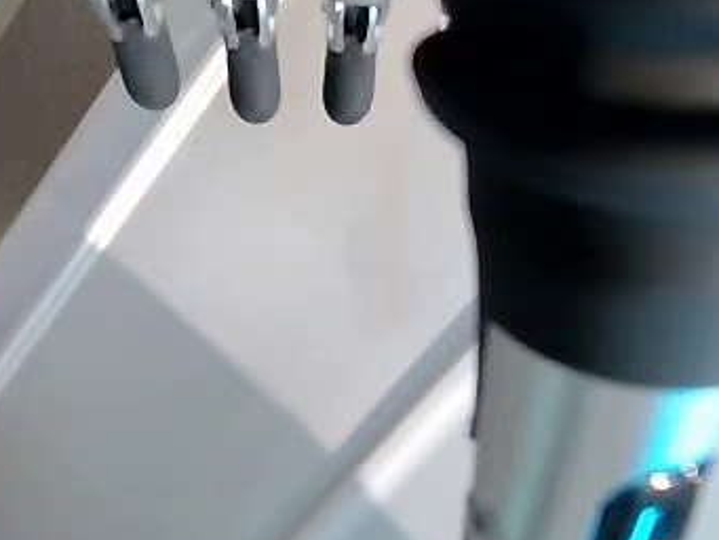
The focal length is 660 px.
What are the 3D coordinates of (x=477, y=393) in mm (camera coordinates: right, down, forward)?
(15, 15, 81)

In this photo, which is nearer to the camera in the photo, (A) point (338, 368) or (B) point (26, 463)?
(A) point (338, 368)

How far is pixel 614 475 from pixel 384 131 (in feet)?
0.533

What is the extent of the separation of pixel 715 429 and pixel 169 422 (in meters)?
0.192

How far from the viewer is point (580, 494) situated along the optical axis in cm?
7.5

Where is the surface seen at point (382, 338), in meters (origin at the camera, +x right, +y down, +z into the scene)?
(0.007, 0.022, 0.209)

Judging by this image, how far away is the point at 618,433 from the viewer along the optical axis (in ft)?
0.228

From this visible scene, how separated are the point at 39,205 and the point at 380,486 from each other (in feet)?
0.697

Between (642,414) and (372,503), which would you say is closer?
(642,414)

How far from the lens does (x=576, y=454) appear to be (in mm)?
72

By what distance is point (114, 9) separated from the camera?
0.136 metres

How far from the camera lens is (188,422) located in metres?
0.224

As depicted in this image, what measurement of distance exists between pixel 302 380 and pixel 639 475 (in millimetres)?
152

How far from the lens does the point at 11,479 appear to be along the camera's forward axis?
24.3 cm

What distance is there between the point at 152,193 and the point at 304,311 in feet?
0.256

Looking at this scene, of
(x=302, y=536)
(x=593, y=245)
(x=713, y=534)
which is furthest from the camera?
(x=302, y=536)

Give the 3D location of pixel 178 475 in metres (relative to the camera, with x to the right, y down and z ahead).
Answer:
(-0.064, 0.072, 0.221)

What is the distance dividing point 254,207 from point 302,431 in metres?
0.080

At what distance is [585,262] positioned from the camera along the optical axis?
0.062 meters

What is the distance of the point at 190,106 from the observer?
0.800 ft

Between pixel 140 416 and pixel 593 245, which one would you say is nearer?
pixel 593 245

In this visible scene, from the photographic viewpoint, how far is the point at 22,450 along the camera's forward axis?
24.4cm

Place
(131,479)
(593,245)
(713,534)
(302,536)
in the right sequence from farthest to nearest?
(131,479), (302,536), (713,534), (593,245)
